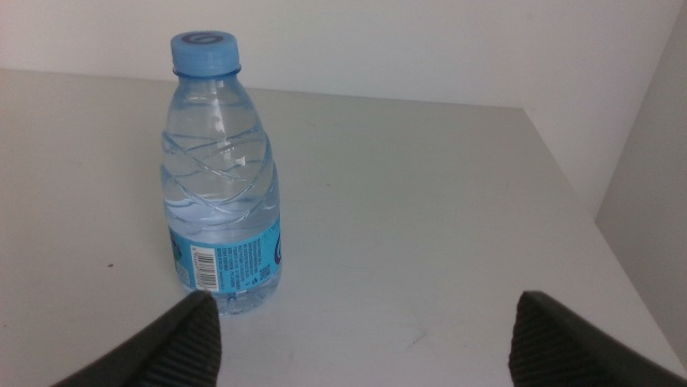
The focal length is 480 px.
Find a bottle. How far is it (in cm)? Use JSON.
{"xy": [218, 171], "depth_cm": 25.0}
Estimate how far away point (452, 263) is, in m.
0.350
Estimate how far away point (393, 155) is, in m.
0.493
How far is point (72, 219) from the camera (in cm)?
37.0
